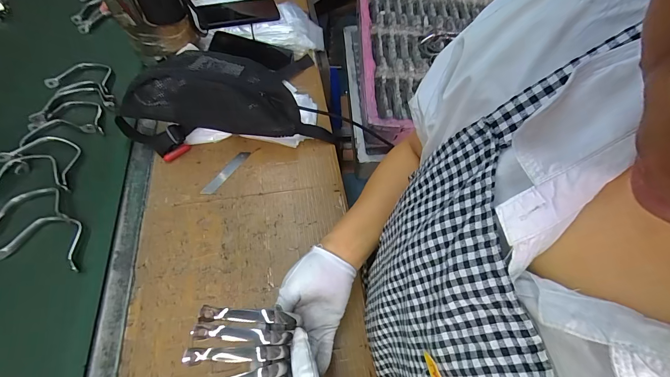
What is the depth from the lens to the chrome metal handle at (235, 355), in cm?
29.6
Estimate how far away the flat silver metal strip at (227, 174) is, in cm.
53.8
